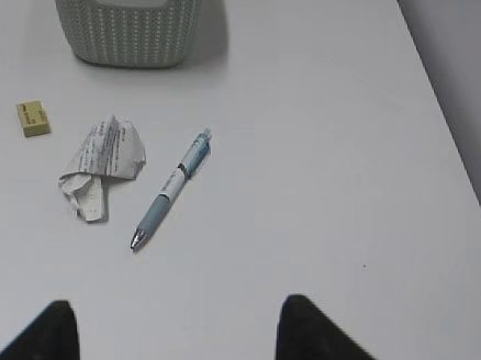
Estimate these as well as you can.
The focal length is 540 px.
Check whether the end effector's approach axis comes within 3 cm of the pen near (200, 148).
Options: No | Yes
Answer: No
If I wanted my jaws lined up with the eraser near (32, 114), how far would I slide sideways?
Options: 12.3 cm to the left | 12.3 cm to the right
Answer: 12.3 cm to the left
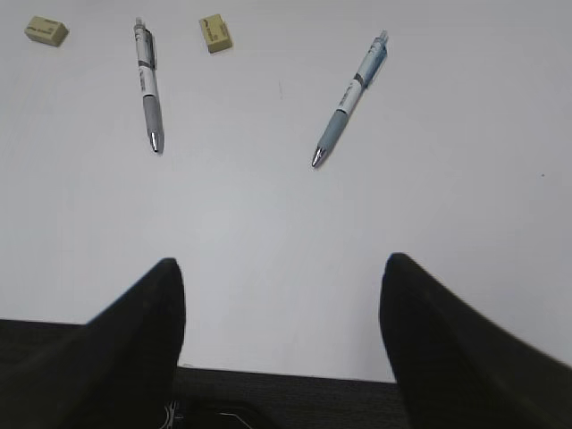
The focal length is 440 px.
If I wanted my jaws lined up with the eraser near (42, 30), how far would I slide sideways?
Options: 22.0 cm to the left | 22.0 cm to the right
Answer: 22.0 cm to the left
